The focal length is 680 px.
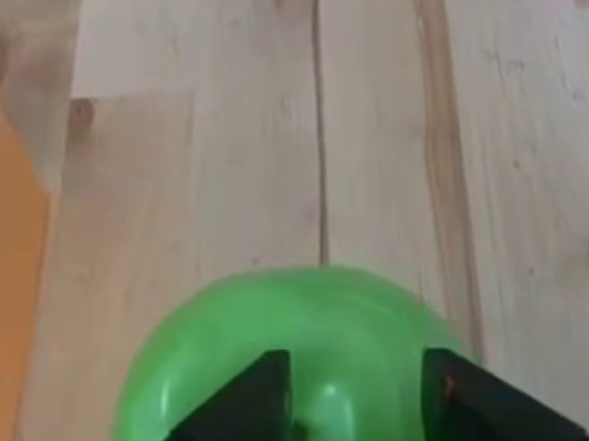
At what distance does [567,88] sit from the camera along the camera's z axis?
221 millimetres

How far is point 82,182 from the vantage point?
22.4 cm

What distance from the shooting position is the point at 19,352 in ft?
0.640

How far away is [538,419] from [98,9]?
8.88 inches

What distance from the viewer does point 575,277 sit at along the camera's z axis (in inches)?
7.68

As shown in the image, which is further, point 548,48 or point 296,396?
point 548,48

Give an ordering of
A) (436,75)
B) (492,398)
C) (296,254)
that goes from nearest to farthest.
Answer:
(492,398), (296,254), (436,75)

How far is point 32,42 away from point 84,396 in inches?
5.24

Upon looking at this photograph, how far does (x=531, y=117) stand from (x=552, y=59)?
24mm

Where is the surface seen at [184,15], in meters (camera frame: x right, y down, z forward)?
(-0.040, -0.074, 0.248)

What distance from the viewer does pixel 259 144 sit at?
0.223m

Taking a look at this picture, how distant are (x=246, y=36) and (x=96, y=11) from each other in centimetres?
5.8

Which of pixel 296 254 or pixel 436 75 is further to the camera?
pixel 436 75

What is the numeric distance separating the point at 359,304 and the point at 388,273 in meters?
0.074

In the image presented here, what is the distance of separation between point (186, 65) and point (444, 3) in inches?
3.65

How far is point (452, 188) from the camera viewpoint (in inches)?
8.28

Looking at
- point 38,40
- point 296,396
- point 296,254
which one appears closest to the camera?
point 296,396

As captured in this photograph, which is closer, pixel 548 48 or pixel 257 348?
pixel 257 348

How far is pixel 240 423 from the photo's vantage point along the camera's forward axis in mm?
76

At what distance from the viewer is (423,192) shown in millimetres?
211

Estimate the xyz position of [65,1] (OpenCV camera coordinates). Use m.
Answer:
(-0.085, -0.082, 0.256)

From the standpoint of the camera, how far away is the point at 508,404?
0.083 metres

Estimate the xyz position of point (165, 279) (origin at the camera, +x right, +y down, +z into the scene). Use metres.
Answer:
(-0.040, 0.018, 0.207)
